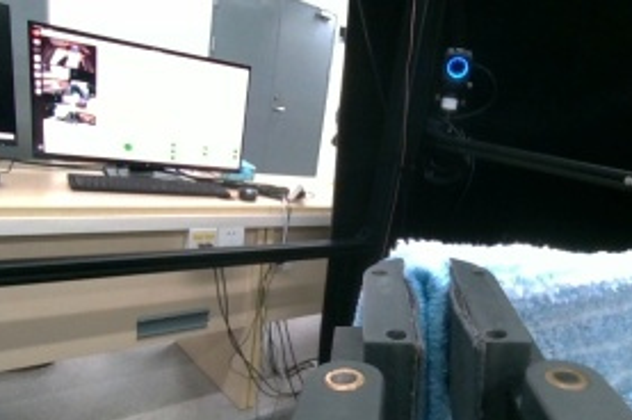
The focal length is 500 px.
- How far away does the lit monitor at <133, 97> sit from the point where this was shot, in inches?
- About 57.9 inches
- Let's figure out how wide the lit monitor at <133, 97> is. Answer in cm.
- About 33.9 centimetres
